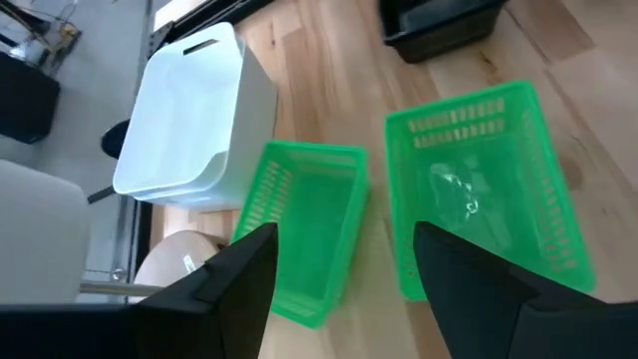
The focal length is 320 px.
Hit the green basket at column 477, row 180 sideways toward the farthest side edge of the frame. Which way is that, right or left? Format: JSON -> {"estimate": "left"}
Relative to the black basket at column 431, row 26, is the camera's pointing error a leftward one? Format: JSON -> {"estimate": "yes"}
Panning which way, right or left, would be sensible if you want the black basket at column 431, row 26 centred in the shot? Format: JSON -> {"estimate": "right"}
